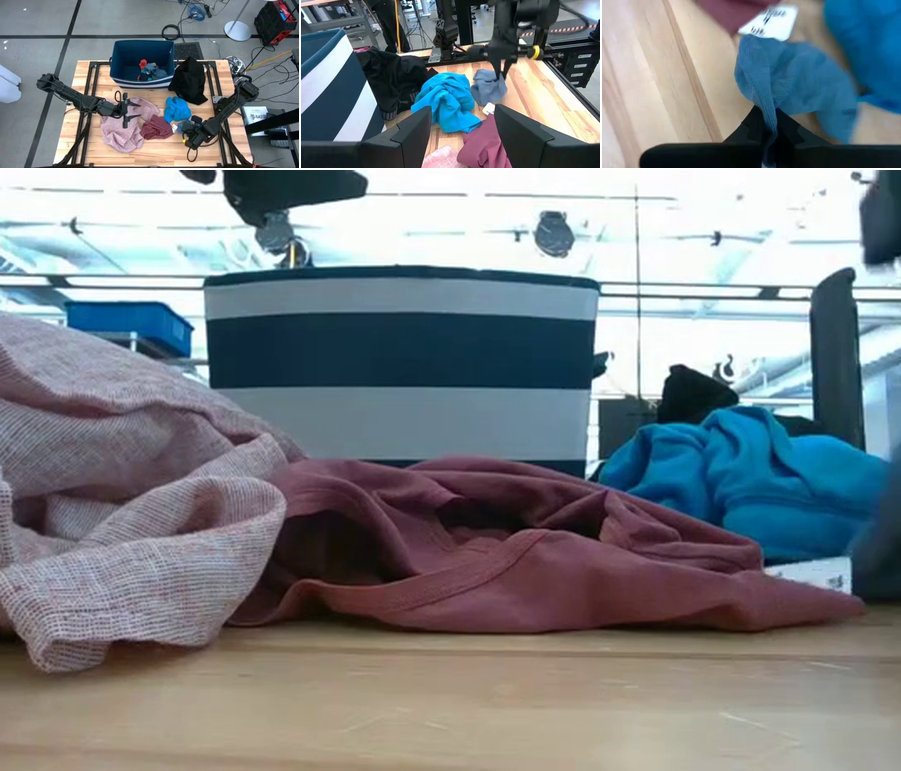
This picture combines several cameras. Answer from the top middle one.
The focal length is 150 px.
the grey-blue cloth at 487,88 lateral side ... Right.
the tag at 487,108 fingertip range ... 31.7 cm.
end effector to the grey-blue cloth at 487,88 axial ... 29.9 cm.
